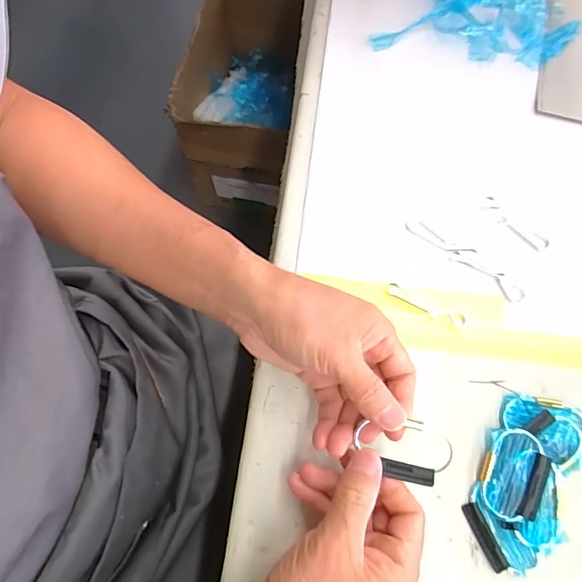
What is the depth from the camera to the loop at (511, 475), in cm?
30.6
